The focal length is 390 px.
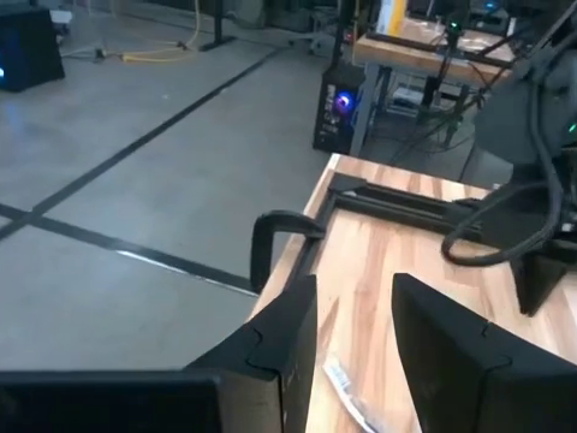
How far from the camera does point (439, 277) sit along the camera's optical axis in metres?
0.531

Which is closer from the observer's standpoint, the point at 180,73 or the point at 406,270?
the point at 406,270

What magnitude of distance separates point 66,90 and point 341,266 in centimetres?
328.4

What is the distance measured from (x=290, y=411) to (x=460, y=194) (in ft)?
2.412

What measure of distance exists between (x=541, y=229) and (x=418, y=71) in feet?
5.107

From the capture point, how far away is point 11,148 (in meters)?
2.380

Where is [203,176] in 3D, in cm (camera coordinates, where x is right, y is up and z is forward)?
(-48.4, 23.3, 231.1)

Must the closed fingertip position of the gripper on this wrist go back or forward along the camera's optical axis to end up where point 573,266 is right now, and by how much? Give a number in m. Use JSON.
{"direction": "forward", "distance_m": 0.204}

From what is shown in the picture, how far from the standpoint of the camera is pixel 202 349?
4.585ft

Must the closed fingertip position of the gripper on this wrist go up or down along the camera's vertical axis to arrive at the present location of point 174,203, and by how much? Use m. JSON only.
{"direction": "up", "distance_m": 0.085}

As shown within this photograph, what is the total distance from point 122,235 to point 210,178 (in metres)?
0.621

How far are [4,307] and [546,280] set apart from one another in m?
1.739

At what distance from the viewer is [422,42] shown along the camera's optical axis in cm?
169.7

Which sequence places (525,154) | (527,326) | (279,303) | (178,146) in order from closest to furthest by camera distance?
(279,303) < (525,154) < (527,326) < (178,146)

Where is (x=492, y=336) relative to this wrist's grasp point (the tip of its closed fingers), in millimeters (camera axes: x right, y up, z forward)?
(16, -1, -42)

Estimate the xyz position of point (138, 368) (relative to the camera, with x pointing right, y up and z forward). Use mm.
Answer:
(-493, -504, 1328)

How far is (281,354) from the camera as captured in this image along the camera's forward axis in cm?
6.3

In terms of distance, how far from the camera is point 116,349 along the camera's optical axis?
137.9cm

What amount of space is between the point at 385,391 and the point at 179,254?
150.1cm

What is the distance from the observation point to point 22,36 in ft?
9.668

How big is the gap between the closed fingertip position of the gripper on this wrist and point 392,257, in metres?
0.470

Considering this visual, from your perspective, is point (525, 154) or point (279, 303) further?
point (525, 154)

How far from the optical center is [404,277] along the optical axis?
0.101 metres

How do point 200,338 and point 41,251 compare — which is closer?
point 200,338

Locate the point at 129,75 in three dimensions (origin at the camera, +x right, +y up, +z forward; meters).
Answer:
(-1.364, 1.219, 3.488)

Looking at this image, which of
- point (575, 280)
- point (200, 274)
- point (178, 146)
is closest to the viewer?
point (575, 280)

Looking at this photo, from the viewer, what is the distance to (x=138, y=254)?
175.9cm
